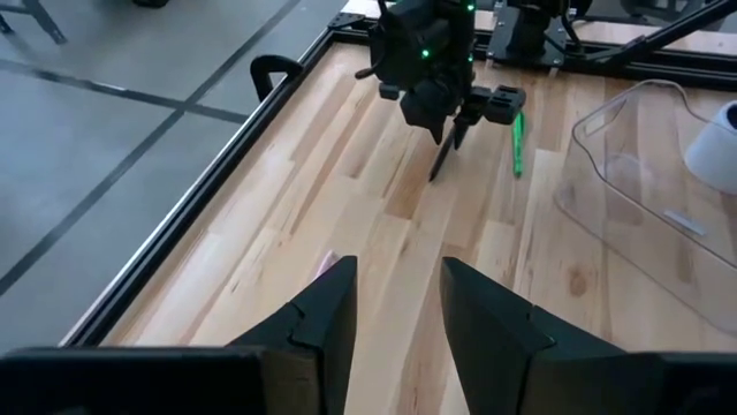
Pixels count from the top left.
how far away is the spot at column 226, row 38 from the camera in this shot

Estimated at 106.4 inches.

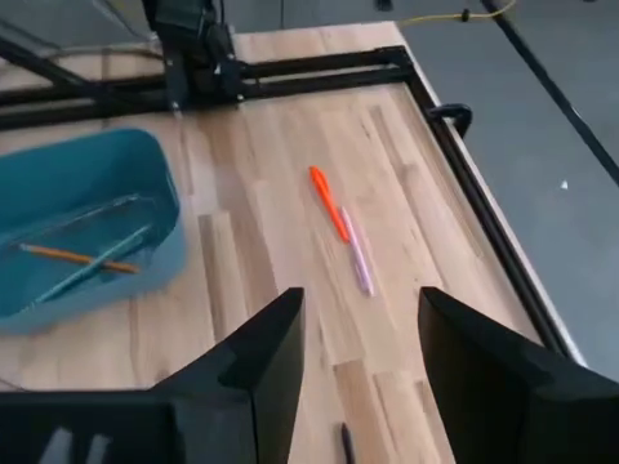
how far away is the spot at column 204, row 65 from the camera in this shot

Estimated at 26.6 inches.

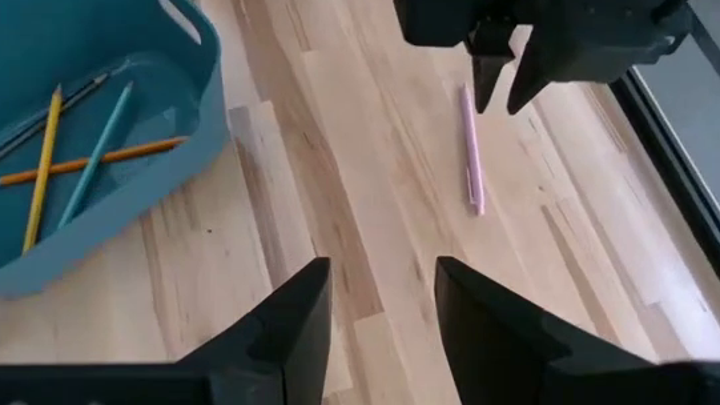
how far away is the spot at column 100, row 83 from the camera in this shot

Estimated at 16.2 inches.

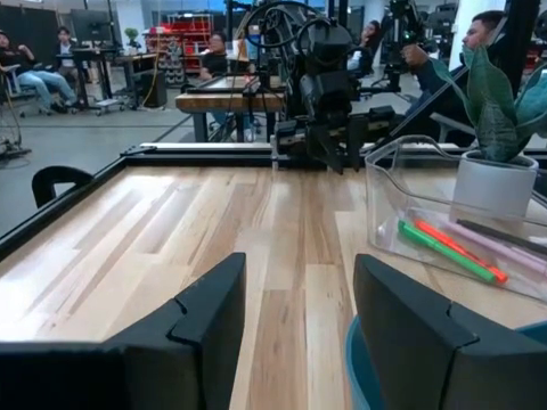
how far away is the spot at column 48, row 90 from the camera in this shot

Estimated at 186.0 inches.

